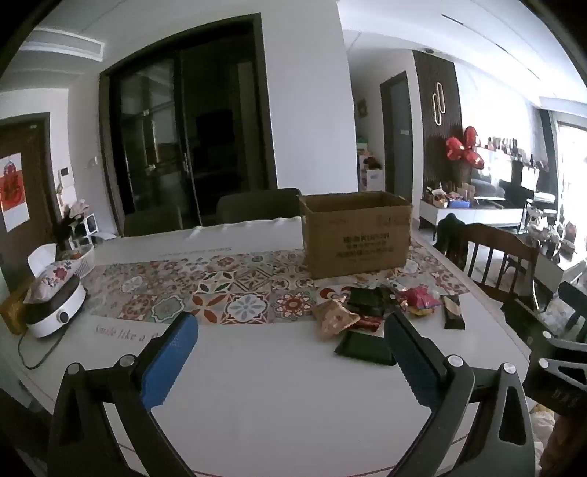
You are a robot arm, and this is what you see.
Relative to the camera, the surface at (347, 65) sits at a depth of 1203 mm.
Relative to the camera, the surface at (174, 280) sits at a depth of 531 mm.
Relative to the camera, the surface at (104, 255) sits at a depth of 763 mm.
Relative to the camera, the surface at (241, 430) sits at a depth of 201 mm.
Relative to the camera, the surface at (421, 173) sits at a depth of 2310 mm.
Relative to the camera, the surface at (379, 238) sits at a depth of 452 mm.
